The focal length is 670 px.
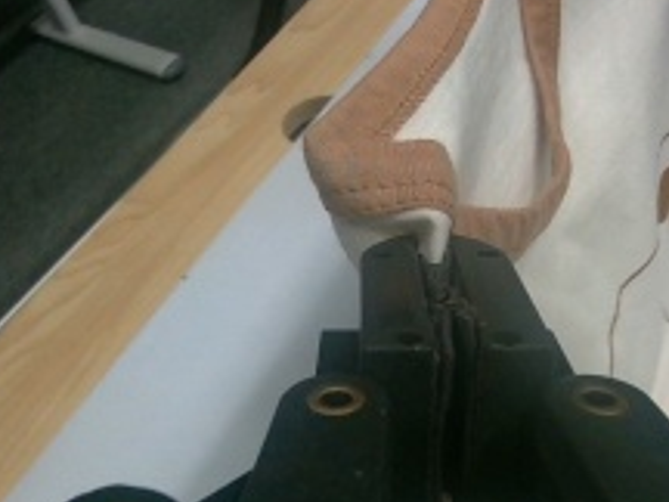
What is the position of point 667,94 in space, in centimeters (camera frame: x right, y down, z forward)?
(9.9, -4.6, 19.6)

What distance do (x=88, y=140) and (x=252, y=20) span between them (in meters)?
0.497

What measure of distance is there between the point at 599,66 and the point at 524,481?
0.432 ft

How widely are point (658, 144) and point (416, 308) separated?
0.141 m

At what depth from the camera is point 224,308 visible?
1.142 feet

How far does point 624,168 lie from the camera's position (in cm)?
17.8

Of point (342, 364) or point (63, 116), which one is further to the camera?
point (63, 116)

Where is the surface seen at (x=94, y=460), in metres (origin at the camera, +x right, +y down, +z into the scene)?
(-0.110, 0.096, 0.310)

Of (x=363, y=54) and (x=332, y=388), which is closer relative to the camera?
(x=332, y=388)

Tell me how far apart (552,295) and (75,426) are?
24.9cm

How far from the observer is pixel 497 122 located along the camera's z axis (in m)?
0.153

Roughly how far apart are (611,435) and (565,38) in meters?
0.131

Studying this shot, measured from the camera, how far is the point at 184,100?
5.030 feet

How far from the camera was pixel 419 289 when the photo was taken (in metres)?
0.093

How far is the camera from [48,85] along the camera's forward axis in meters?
1.674

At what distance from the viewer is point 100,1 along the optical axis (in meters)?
1.871

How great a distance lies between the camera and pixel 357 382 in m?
0.075

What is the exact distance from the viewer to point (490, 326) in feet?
0.270

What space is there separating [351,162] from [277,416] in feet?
0.176

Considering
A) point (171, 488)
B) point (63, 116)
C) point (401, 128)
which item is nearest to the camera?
point (401, 128)

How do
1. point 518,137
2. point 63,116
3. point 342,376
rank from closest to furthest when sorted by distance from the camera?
point 342,376 < point 518,137 < point 63,116

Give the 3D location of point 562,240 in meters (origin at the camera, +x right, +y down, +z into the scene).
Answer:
(0.057, -0.003, 0.167)

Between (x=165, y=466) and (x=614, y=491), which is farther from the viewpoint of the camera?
(x=165, y=466)
